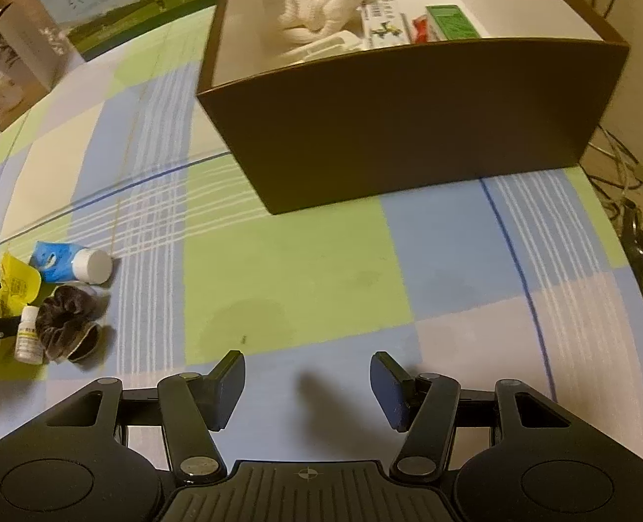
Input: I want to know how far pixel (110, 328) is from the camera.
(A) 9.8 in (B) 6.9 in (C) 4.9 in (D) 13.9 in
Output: (A)
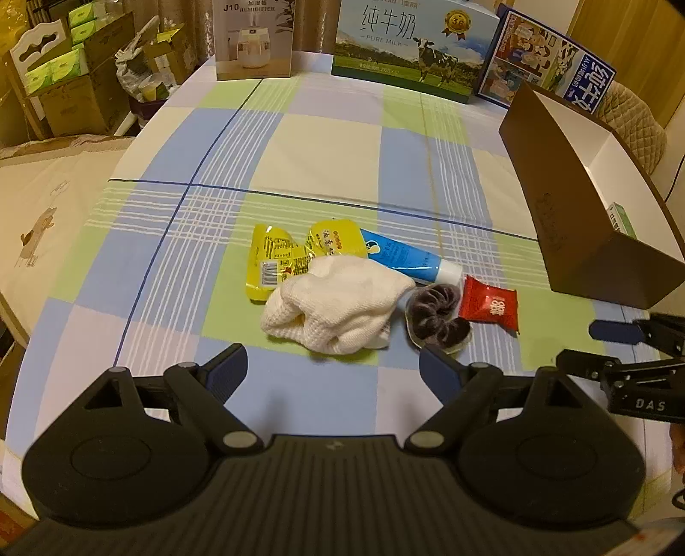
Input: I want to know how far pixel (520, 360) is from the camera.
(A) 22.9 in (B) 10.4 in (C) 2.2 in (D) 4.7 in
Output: (B)
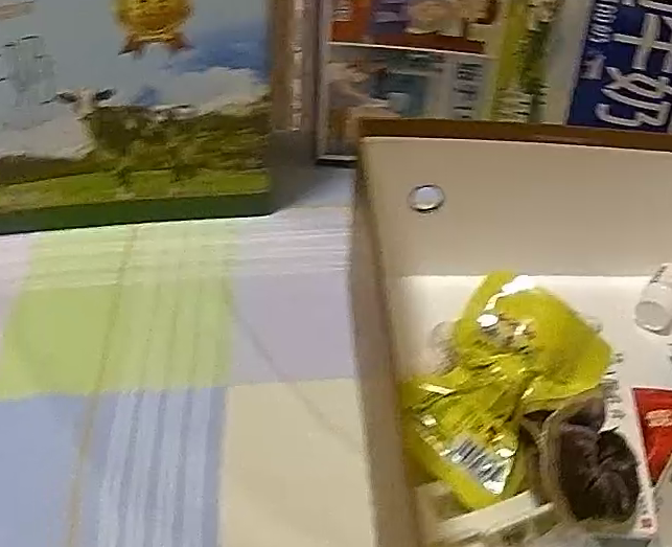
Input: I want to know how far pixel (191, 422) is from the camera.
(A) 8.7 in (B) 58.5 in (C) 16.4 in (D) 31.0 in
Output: (C)
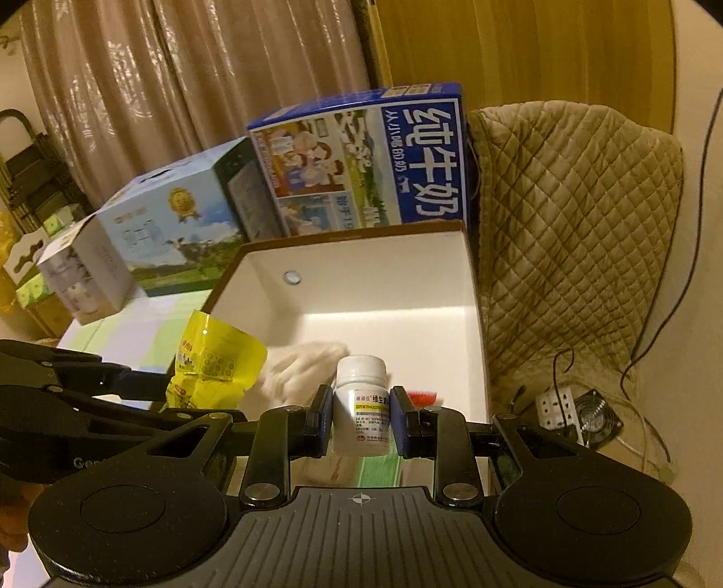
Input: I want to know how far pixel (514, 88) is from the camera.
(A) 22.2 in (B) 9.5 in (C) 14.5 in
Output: (C)
